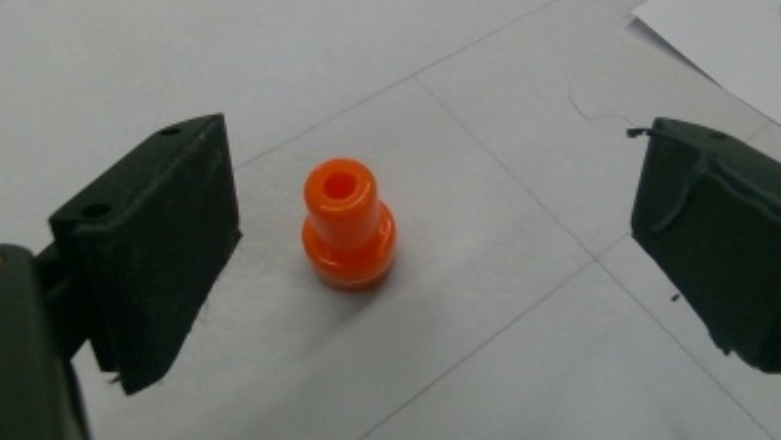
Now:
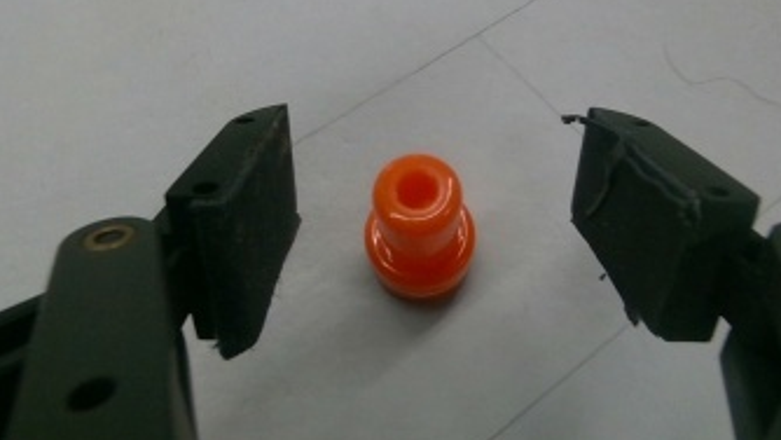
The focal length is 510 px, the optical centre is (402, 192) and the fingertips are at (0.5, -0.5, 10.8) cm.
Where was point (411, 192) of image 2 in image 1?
[335, 187]
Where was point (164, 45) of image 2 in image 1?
[142, 75]
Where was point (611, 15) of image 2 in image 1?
[527, 62]
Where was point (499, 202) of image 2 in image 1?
[423, 212]
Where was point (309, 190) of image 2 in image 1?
[259, 199]
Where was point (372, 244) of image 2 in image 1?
[308, 240]
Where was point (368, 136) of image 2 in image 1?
[314, 155]
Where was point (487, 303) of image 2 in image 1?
[407, 293]
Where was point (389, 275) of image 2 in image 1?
[321, 264]
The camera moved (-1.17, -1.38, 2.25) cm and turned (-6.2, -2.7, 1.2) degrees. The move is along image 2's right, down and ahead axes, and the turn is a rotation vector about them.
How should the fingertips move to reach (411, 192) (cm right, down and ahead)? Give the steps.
Match in image 1: (335, 187)
Lens distortion: small
Corrected for the turn = (335, 187) rotated by (6.2, 2.7, -1.2) degrees = (358, 133)
Disparity in y = 133 - 192 = -59 px
Pixels from centre = 133 - 192 = -59 px
Depth = (focal length * move down - pixels from centre * move ahead) / disparity = (510 * (-1.38) - (-59) * 2.25) / (-59) = (-703.8 - (-132.75)) / (-59) = -571.05 / (-59) = 9.7 cm
Right of the camera = (x - centre x) * depth / focal length = (411 - 402) * 9.7 / 510 = 0.2 cm
Down from the camera = (y - centre y) * depth / focal length = (192 - 192) * 9.7 / 510 = 0.0 cm
Offset = (right, down, depth) - fingertips = (0.2, 0.0, 9.7) - (0.5, -0.5, 10.8) = (-0.3, 0.5, -1.1) cm
Between the fingers? yes
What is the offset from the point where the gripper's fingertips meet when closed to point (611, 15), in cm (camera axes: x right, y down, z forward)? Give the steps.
Match in image 1: (527, 62)
Lens distortion: small
Corrected for the turn = (527, 62) rotated by (6.2, 2.7, -1.2) degrees = (554, -4)
Disparity in x = 554 - 611 = -57 px
Pixels from centre = 554 - 402 = 152 px
Depth = (focal length * move right - pixels from centre * move ahead) / disparity = (510 * (-1.17) - 152 * 2.25) / (-57) = (-596.7 - 342) / (-57) = -938.7 / (-57) = 16.5 cm
Right of the camera = (x - centre x) * depth / focal length = (611 - 402) * 16.5 / 510 = 6.8 cm
Down from the camera = (y - centre y) * depth / focal length = (15 - 192) * 16.5 / 510 = -5.7 cm
Offset = (right, down, depth) - fingertips = (6.8, -5.7, 16.5) - (0.5, -0.5, 10.8) = (6.3, -5.2, 5.7) cm
Between the fingers? no
